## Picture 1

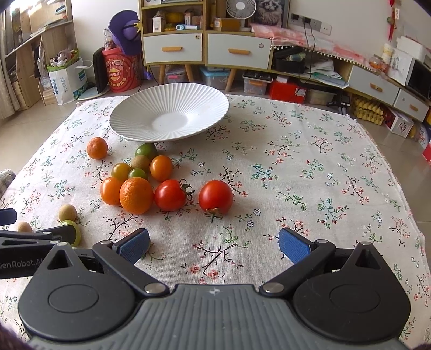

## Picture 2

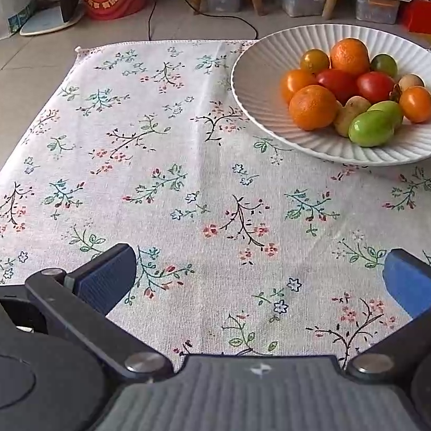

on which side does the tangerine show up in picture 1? left
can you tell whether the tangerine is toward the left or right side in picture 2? right
